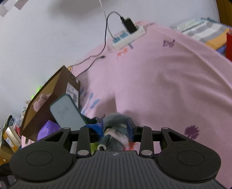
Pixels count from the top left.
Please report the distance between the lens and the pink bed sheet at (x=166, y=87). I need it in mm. 213 mm
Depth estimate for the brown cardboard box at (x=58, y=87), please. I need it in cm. 29.8 cm
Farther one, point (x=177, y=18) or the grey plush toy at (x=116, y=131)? point (x=177, y=18)
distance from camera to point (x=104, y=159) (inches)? 2.0 in
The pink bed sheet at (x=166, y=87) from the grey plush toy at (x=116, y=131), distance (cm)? 13.8 cm
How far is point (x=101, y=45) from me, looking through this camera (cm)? 62.7 cm
